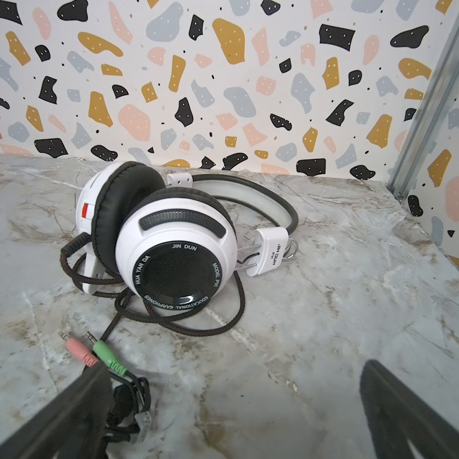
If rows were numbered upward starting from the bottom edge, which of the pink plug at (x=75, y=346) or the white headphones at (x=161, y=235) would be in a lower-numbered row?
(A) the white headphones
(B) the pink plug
B

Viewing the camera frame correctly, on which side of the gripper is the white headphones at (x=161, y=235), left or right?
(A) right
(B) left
B

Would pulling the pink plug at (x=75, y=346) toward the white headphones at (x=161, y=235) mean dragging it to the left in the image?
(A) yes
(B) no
B

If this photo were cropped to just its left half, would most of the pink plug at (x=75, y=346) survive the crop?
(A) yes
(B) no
A

